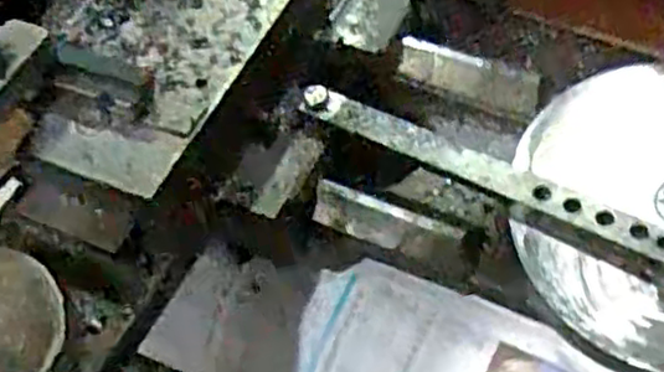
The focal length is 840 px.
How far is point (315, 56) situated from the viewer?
1.692 feet

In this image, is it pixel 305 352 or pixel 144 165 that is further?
pixel 305 352

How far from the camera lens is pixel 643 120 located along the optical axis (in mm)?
473

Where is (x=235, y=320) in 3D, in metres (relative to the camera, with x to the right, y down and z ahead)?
(-0.062, 0.088, 0.565)

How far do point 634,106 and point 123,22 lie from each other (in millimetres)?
298

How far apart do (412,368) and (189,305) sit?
0.488 feet

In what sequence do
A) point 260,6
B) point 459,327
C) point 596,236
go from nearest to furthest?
point 596,236
point 260,6
point 459,327

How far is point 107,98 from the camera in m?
0.454

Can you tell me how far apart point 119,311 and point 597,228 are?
252mm

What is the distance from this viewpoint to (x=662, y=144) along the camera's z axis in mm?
465

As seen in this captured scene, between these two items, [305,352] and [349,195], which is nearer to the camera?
[349,195]

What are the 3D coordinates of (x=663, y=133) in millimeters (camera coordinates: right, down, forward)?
(191, -30, 468)

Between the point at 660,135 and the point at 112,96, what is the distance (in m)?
0.304

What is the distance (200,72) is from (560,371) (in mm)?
279

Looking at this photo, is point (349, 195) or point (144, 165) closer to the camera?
point (144, 165)

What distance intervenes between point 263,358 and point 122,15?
243 mm

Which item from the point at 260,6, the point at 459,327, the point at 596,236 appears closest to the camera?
the point at 596,236

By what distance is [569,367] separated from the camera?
0.513 m

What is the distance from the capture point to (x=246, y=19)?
1.551 ft

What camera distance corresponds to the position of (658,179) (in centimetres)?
45.6

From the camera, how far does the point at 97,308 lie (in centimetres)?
45.0

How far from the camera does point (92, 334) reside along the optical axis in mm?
448

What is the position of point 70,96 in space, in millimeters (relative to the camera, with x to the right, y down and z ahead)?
(-135, -47, 453)
